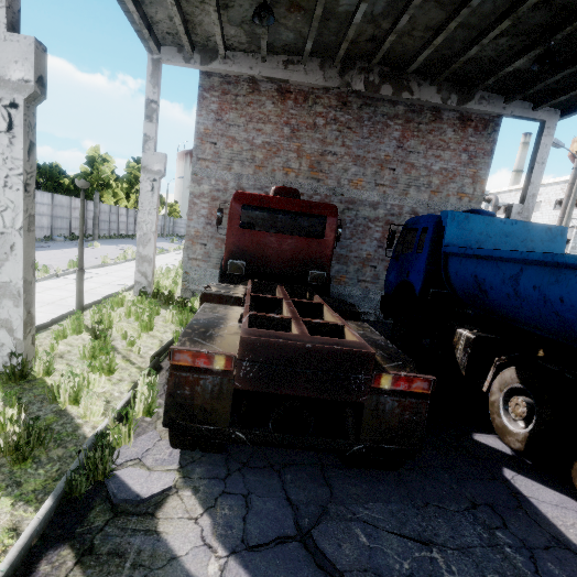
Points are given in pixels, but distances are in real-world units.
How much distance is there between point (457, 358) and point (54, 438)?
654 centimetres

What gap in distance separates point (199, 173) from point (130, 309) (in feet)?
18.9

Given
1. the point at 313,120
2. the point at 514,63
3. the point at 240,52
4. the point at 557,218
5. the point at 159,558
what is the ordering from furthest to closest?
the point at 557,218 > the point at 313,120 > the point at 240,52 > the point at 514,63 > the point at 159,558

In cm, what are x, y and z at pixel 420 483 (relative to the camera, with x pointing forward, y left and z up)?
(427, -158, -237)

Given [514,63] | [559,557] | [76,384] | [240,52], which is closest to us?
[559,557]

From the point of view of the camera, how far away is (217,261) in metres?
13.0

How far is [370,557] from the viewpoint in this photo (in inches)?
119

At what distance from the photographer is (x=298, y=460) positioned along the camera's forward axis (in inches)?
170

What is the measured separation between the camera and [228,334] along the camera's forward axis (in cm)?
425

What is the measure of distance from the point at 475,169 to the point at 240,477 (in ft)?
44.5

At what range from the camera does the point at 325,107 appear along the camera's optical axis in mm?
12589

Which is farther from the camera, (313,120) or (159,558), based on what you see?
(313,120)

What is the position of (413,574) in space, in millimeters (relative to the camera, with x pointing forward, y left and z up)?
(2969, -1059, -2443)

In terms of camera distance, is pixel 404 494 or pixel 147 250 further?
pixel 147 250

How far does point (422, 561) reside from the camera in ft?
10.2

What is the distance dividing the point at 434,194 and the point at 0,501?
46.4ft

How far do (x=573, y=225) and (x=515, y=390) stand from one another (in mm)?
35052

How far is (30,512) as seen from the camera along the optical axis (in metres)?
2.89

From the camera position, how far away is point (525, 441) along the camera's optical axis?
17.2 ft

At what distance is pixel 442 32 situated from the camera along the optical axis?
9.41 metres

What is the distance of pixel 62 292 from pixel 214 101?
26.8ft

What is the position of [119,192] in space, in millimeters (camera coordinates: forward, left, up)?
(43451, 21304, 12030)

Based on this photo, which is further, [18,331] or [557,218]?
[557,218]
